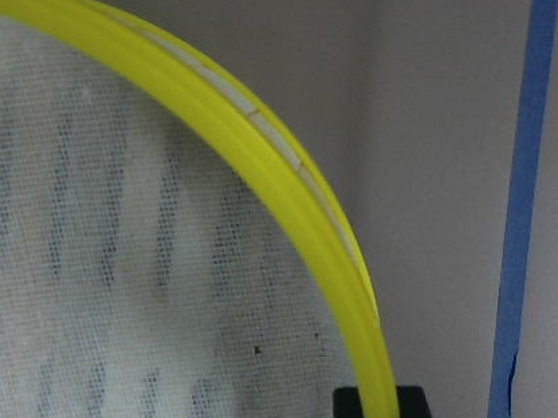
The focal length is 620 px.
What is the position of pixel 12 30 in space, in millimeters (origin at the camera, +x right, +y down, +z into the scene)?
(-75, -51, 181)

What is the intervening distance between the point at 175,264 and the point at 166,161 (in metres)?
0.031

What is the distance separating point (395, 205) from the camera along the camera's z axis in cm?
22.0

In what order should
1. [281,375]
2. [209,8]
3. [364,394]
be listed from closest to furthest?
[364,394]
[281,375]
[209,8]

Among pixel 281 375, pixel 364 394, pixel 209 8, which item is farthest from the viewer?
pixel 209 8

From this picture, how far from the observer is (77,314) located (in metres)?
0.190

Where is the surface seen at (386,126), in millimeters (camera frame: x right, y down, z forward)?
(38, -29, 216)

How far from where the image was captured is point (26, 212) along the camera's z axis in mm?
186

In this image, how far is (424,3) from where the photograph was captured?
209 mm

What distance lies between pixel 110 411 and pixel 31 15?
0.117 metres

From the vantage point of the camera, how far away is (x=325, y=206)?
0.477 feet

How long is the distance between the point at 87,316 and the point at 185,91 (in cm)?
9.0

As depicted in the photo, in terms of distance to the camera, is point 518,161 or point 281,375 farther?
point 518,161

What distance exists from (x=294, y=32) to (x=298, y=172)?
0.087 metres

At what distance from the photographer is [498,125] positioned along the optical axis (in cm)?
21.6

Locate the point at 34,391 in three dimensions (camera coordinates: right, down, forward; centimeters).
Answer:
(-7.3, 5.5, 19.4)

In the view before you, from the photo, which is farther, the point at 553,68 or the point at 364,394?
the point at 553,68

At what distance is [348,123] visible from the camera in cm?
21.5

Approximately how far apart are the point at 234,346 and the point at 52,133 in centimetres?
8.1

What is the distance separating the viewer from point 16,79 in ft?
0.601

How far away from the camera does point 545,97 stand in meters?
0.215

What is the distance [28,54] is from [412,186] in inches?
5.10
